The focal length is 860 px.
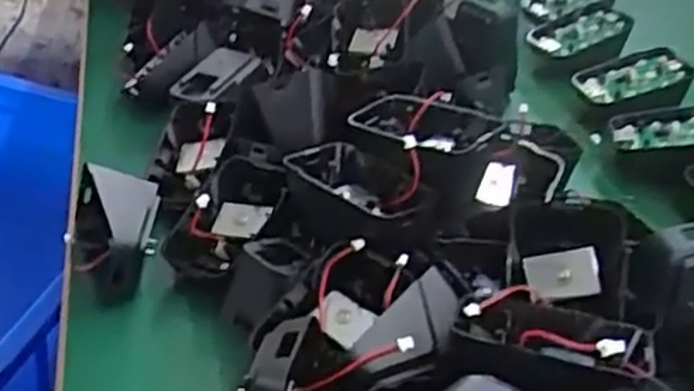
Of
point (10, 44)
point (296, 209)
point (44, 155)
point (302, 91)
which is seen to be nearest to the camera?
point (296, 209)

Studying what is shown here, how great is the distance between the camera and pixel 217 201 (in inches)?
17.24

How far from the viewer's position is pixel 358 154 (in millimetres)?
430

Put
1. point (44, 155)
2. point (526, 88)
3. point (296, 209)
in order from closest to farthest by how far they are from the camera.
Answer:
point (296, 209) → point (526, 88) → point (44, 155)

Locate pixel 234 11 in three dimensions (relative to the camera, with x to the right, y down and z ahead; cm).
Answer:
(-7.5, -12.3, 56.8)

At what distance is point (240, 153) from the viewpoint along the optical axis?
45.0 centimetres

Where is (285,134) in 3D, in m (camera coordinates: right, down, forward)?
(-0.032, -0.032, 0.450)

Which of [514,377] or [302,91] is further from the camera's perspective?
[302,91]

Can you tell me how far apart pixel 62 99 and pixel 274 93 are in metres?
0.49

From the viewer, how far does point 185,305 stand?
0.40m

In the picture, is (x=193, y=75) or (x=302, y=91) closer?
(x=302, y=91)

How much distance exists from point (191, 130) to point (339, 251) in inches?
5.57

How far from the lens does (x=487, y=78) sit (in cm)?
53.0

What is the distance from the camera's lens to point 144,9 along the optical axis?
0.62 metres

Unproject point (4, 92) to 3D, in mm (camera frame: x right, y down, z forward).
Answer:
(-370, -112, 896)

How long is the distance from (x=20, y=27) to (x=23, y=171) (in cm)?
25.0

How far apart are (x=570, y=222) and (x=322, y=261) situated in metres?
0.11

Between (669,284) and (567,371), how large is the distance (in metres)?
0.09

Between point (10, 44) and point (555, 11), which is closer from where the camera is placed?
point (555, 11)

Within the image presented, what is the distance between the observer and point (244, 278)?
0.39 metres

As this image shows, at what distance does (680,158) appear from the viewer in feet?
1.75

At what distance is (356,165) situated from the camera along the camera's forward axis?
0.43m

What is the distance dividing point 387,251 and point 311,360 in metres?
0.09
